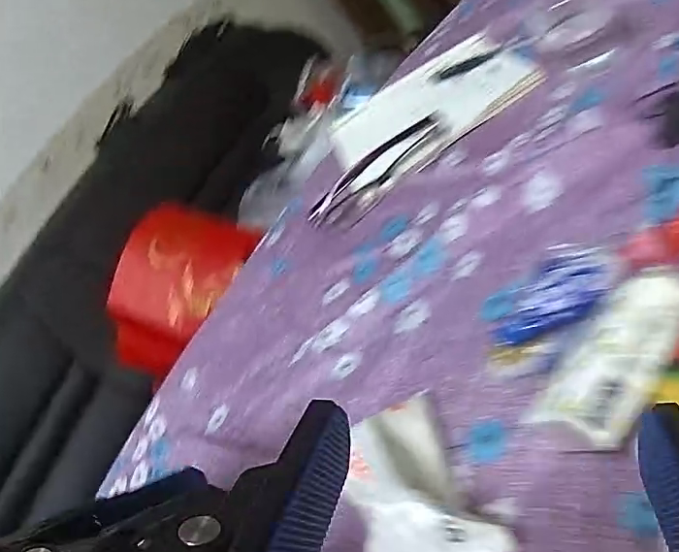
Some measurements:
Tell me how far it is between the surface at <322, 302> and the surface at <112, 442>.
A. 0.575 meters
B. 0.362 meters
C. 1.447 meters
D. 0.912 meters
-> D.
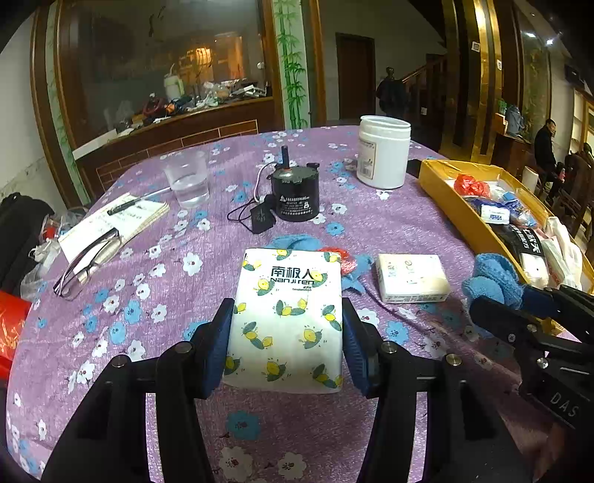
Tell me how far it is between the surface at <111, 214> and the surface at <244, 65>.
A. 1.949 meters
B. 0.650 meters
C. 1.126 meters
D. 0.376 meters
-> C.
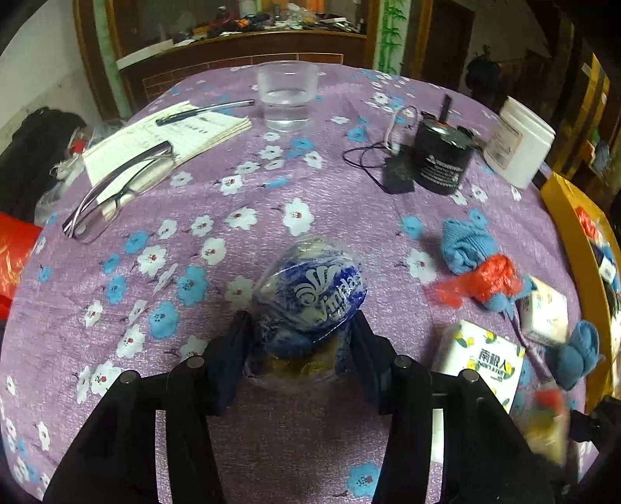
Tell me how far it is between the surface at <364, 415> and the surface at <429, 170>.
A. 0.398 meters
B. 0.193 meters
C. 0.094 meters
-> B.
